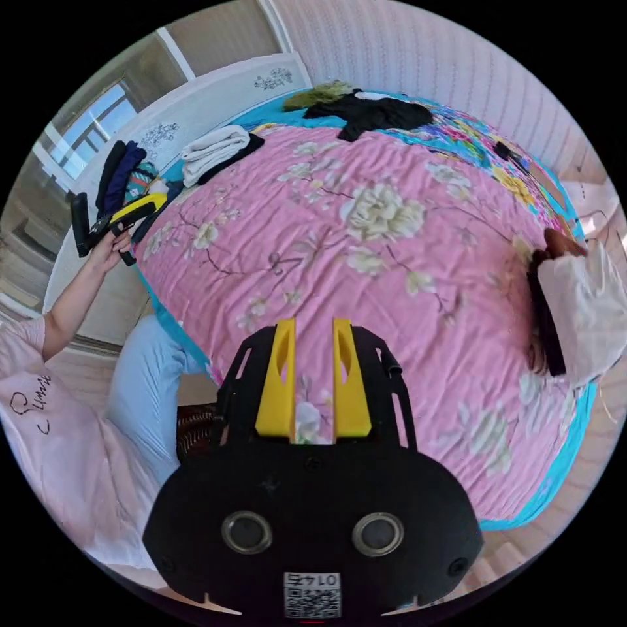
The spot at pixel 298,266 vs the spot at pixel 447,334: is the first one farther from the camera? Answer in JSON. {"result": true}
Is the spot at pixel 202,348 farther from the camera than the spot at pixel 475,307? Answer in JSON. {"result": true}
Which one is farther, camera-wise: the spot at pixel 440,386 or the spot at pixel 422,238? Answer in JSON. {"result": "spot at pixel 422,238"}
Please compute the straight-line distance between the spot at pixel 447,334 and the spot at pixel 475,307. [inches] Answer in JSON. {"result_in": 3.1}
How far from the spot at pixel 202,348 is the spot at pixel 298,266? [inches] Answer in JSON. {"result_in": 9.4}
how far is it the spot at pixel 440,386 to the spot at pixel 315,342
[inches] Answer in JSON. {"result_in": 7.6}
